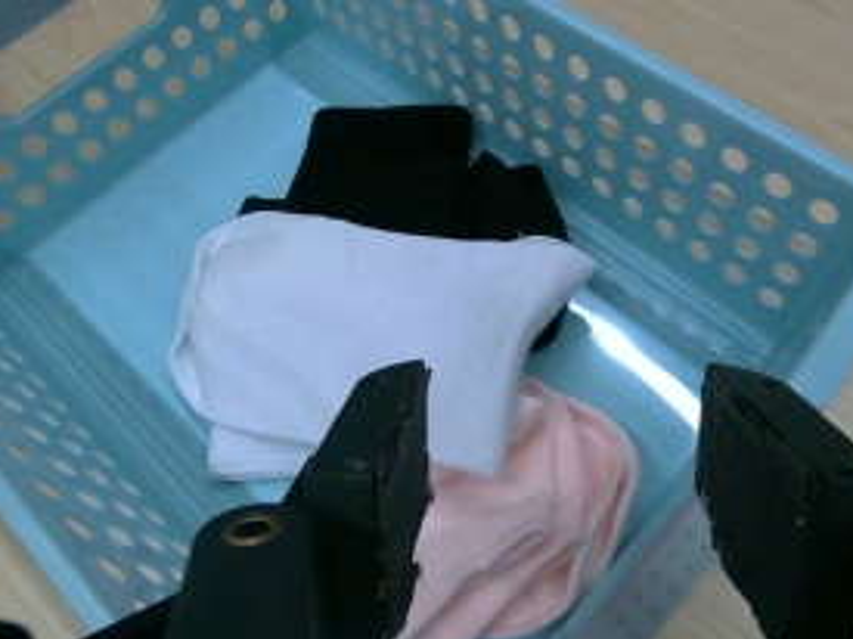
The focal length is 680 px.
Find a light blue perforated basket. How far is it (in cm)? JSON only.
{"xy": [845, 218], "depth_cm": 18.6}
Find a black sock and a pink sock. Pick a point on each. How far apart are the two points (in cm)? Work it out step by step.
Black sock: pixel (410, 162), depth ≈ 27.3 cm
Pink sock: pixel (547, 513), depth ≈ 20.2 cm
Difference in the image plane ≈ 13.7 cm
Depth difference = 27.3 − 20.2 = 7.1 cm
Straight-line distance = √(difference in the image plane² + depth difference²) = √(13.7² + 7.1²) = 15.4 cm
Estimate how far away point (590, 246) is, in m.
0.269
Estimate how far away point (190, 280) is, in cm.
25.4
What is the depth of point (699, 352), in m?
0.248
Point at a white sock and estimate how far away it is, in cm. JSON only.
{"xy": [348, 327], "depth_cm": 23.1}
